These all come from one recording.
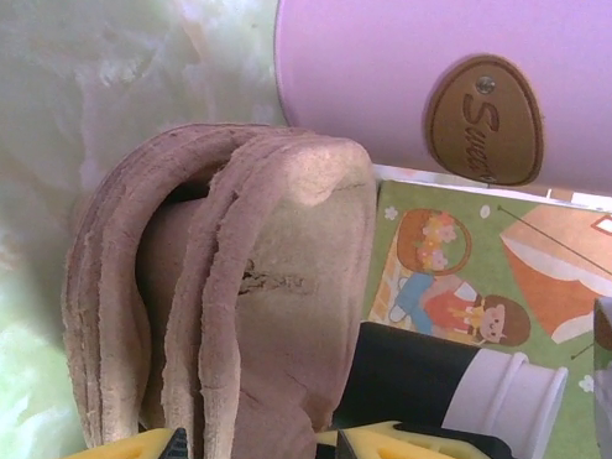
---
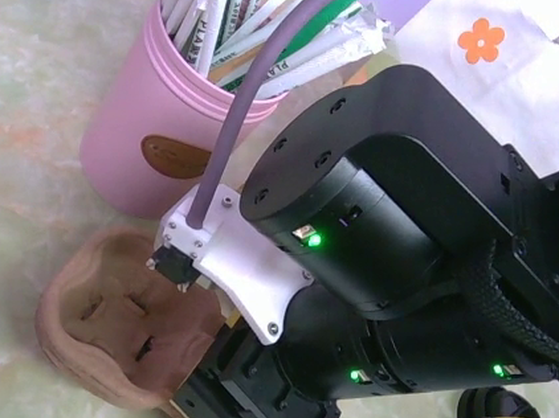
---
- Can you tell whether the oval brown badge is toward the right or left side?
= left
